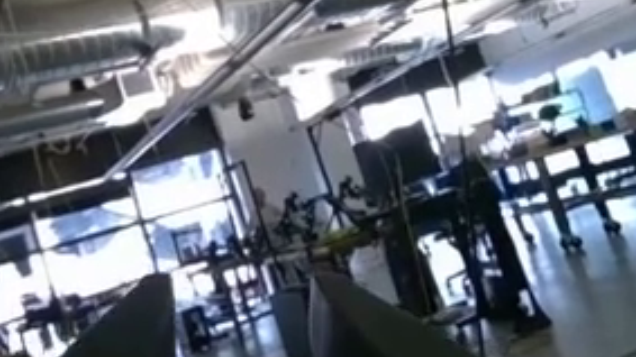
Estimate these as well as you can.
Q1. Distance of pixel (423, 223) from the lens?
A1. 452 centimeters

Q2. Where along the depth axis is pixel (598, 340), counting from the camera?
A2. 372 centimeters

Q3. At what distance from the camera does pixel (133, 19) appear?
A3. 432 centimeters

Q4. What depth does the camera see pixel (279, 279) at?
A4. 496 centimeters

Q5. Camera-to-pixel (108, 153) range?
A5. 510 centimeters

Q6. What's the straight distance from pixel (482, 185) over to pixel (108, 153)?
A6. 252 centimeters

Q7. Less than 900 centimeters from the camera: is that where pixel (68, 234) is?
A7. yep

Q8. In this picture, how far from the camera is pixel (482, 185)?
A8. 458 centimeters

